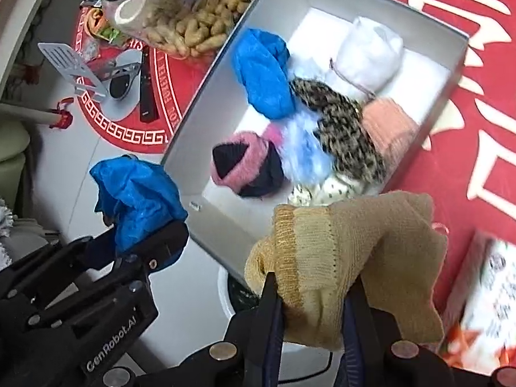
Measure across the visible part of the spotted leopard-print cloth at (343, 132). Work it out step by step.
Actual size ≈ 9.8 cm
Edge pixels: (318, 80), (368, 185)
Size in the image = √((368 - 318)² + (185 - 80)²) = 116 px
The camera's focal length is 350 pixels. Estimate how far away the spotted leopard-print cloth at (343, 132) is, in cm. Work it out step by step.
Depth = focal length · actual size / size in the image = 350 · 9.8 / 116 = 29.6 cm
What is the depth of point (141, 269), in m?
0.164
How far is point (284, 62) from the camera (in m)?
0.361
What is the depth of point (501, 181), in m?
0.323
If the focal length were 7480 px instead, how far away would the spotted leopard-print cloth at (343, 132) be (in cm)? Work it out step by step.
Depth = focal length · actual size / size in the image = 7480 · 9.8 / 116 = 631.9 cm
